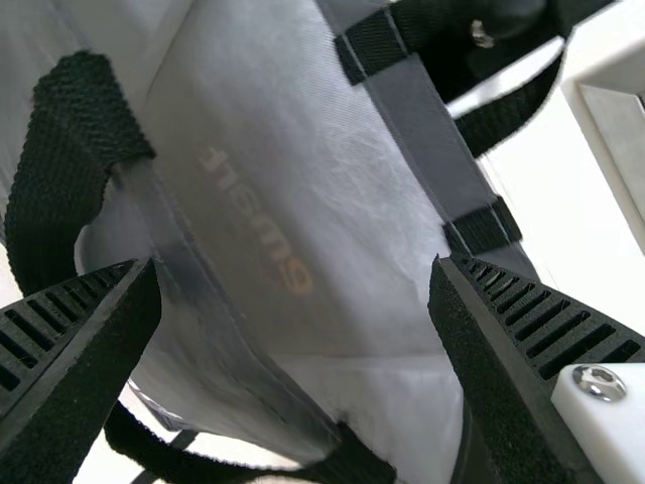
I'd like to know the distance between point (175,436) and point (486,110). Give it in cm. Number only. 45.6
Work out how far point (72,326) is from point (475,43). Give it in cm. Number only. 18.9
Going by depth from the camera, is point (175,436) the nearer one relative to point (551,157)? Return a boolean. False
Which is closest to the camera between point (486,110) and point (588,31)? point (486,110)
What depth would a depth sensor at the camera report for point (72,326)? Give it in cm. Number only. 8.1
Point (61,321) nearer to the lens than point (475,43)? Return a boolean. True
